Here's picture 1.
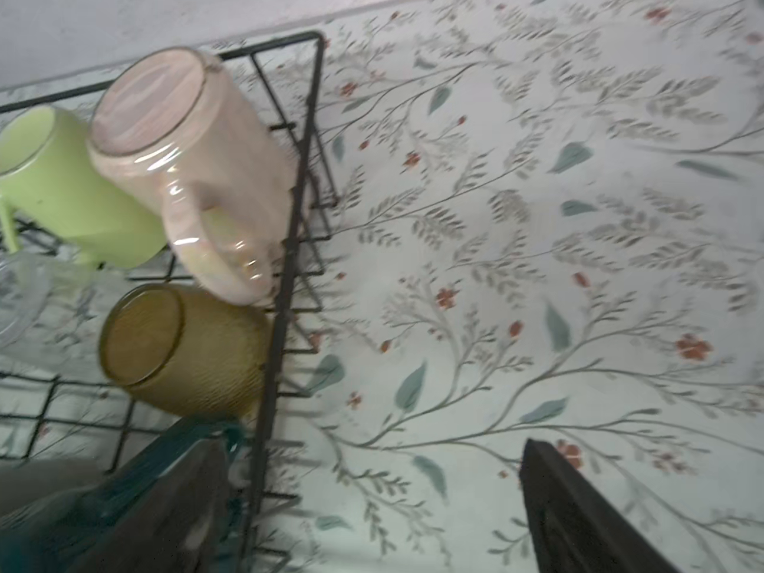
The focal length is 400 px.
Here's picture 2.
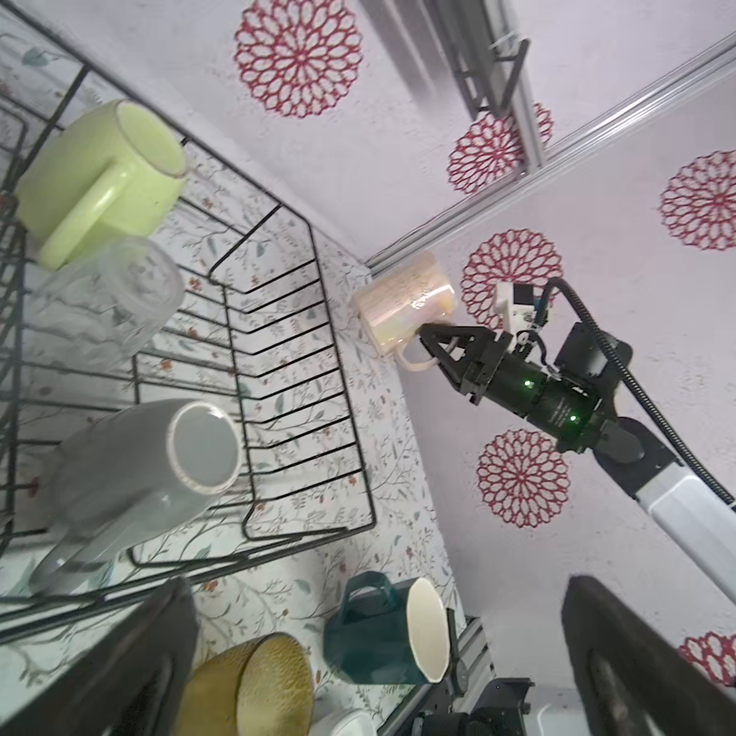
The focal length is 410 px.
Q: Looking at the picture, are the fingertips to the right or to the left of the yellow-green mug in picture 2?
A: Right
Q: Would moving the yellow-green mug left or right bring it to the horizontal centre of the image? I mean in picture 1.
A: Right
